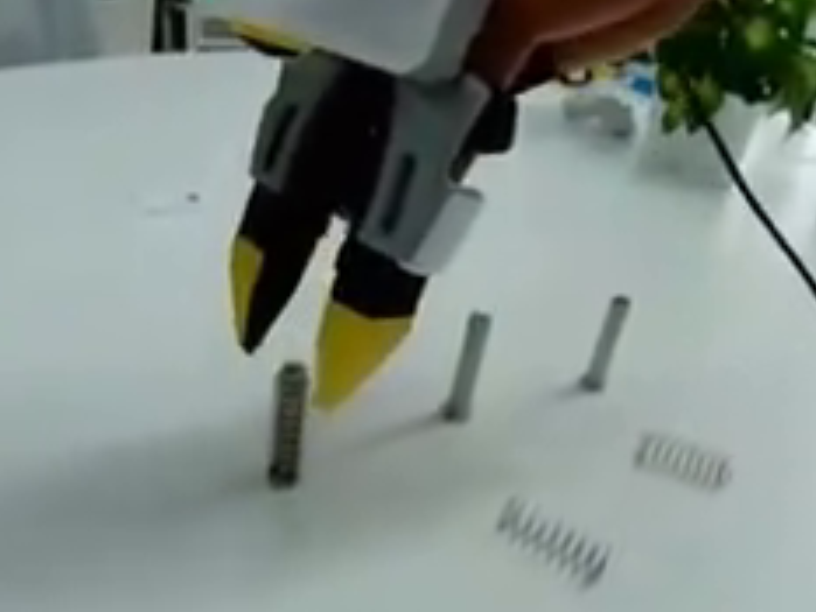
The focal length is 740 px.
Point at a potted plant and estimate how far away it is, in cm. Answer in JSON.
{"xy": [761, 50], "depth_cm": 74.9}
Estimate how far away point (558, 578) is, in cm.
30.3
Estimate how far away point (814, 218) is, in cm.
90.3
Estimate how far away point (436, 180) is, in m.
0.228
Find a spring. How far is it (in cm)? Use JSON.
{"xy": [544, 536], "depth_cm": 32.4}
